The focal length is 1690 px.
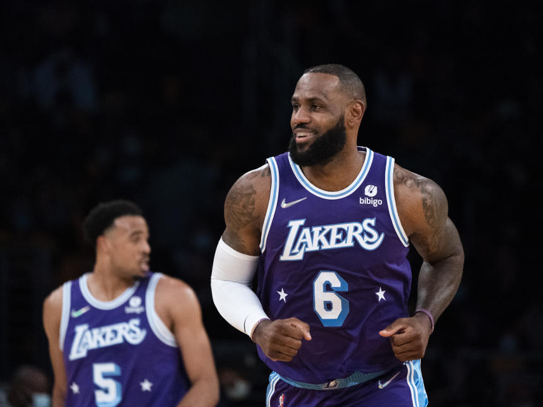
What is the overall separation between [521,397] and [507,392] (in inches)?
9.7

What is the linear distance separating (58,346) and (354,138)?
3411 millimetres

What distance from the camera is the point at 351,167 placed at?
7.20m

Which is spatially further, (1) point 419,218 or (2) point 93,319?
(2) point 93,319

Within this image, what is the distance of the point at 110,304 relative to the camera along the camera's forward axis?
10.1m

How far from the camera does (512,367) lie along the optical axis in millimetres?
13948

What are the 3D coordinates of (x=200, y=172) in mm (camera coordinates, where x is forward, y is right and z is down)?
(17293, -722, -322)

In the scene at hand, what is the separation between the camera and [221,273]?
7.46 meters

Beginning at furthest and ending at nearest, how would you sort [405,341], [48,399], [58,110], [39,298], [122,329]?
1. [58,110]
2. [39,298]
3. [48,399]
4. [122,329]
5. [405,341]

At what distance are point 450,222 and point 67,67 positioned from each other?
1148cm

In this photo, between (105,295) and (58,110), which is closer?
(105,295)

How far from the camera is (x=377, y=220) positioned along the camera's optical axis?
22.7ft

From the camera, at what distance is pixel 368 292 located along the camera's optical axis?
691 cm

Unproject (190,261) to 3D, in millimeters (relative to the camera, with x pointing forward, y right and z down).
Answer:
(15762, -759, 536)

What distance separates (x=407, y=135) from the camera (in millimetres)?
17367

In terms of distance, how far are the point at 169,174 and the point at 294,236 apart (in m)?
10.3

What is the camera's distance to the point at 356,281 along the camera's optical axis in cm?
685

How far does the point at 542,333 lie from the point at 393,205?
27.4ft

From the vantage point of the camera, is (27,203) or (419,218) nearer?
(419,218)

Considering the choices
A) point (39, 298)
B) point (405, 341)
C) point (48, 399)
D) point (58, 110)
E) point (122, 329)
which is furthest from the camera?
point (58, 110)

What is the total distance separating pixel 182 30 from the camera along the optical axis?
21573mm

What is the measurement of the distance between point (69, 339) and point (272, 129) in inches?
337

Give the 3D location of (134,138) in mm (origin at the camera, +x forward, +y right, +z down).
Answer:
(18055, -1460, -696)
